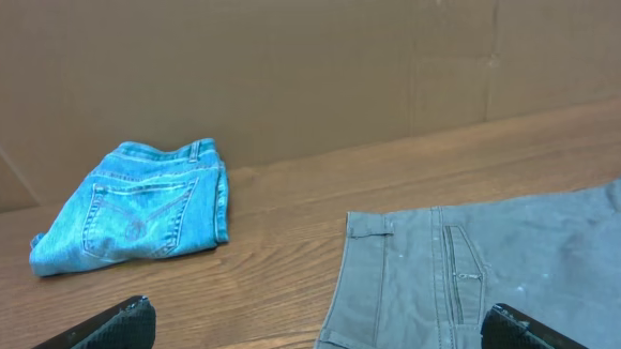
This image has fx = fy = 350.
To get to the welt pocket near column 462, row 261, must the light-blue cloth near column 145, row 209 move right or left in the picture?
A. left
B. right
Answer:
B.
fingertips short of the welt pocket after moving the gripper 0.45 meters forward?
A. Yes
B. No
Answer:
B.
